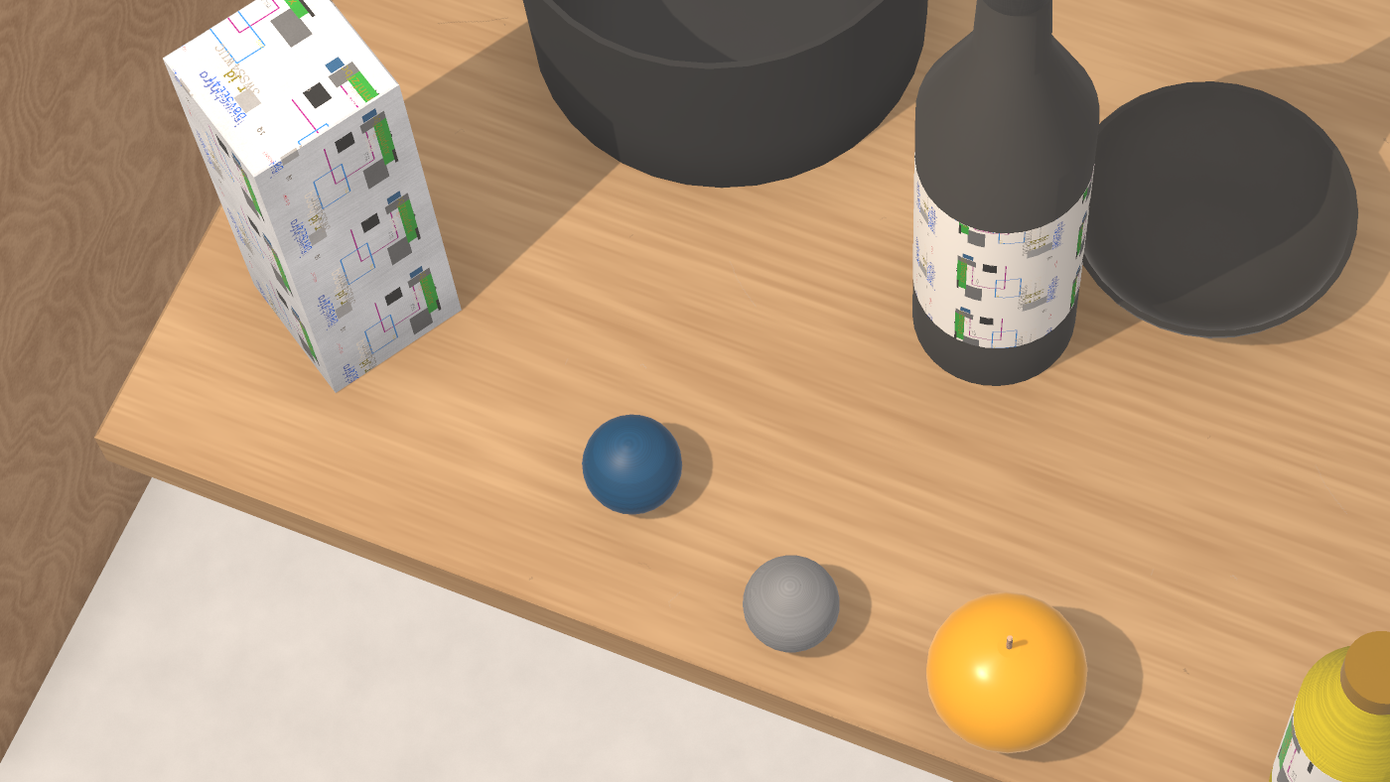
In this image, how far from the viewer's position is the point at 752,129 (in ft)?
4.748

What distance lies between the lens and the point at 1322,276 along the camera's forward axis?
1.435 meters

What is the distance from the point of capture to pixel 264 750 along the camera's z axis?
7.172 ft

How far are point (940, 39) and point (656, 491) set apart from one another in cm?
28.6

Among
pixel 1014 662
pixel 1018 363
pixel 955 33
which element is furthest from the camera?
pixel 955 33

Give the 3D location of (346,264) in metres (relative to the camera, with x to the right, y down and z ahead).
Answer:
(-0.153, -0.056, 1.377)

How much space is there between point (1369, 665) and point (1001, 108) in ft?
0.860

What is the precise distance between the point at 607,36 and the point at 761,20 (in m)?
0.076

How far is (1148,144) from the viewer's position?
148.1 cm

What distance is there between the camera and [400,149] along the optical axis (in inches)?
52.41

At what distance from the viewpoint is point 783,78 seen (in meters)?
1.411

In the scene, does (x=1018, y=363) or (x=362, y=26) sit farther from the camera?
(x=362, y=26)

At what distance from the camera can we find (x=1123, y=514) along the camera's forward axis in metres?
1.416

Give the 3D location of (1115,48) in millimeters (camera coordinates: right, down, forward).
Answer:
(204, -166, 1520)

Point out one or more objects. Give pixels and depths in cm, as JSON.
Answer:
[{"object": "bowl", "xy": [1217, 209], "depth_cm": 147.5}]

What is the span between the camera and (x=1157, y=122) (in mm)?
1478

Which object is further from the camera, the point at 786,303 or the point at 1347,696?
the point at 786,303

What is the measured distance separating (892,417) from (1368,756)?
300 mm
